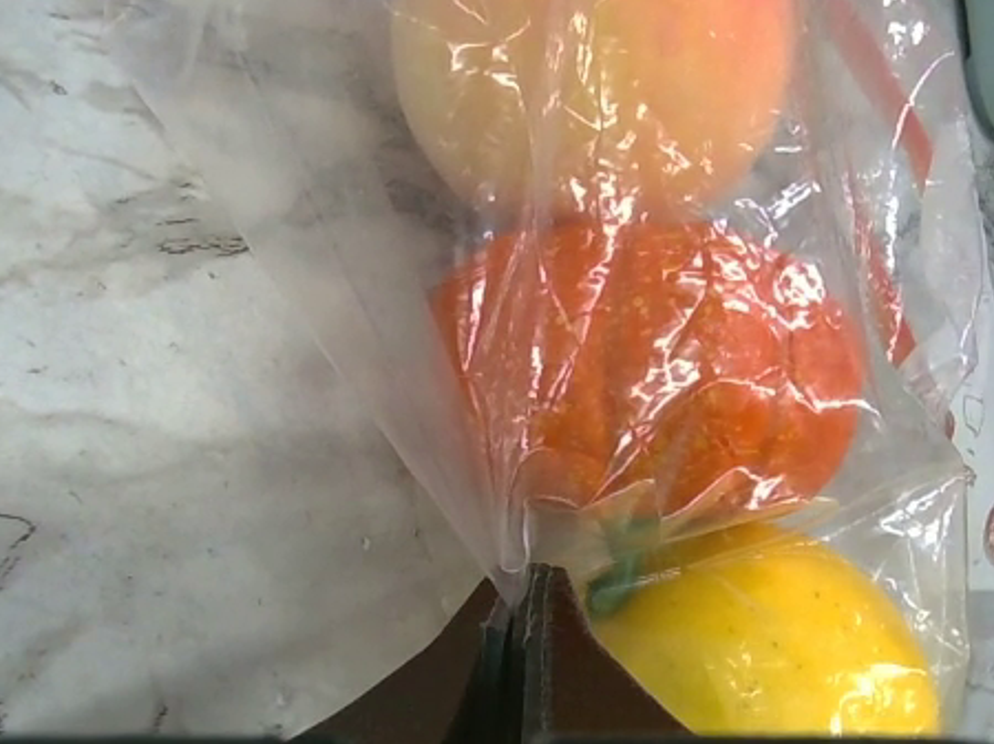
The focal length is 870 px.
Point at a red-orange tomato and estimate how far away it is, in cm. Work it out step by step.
Position in the image: (652, 367)
Edge pixels: (649, 226), (649, 513)
Span in the image = 513 - 226 = 287 px
Physical span ≈ 4.7 cm
Distance = focal length * physical span / span in the image = 870 * 4.7 / 287 = 14.2 cm
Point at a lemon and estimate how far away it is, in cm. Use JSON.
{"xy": [756, 632], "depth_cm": 14.5}
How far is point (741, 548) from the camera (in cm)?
15.3
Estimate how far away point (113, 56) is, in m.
0.143
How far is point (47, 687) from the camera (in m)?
0.129
